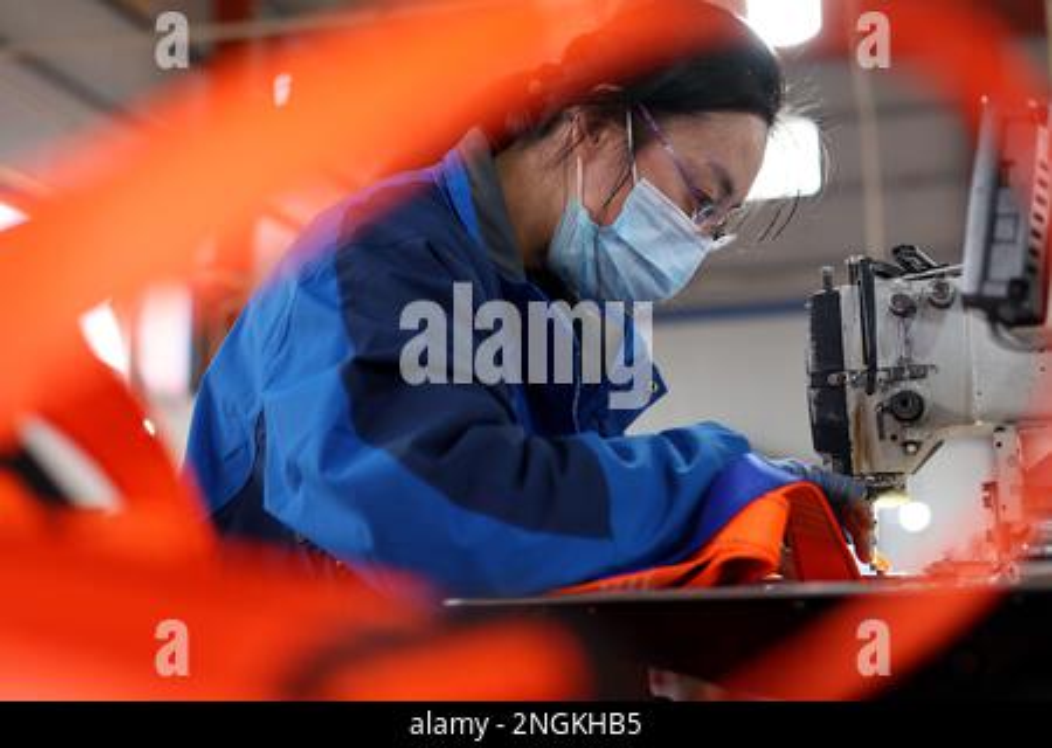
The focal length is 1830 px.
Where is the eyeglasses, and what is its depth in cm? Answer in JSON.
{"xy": [700, 197], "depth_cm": 169.9}
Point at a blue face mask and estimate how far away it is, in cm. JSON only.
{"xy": [630, 248], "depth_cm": 173.2}
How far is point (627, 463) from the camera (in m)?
1.385
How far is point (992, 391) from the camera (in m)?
1.737
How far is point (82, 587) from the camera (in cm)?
146.4
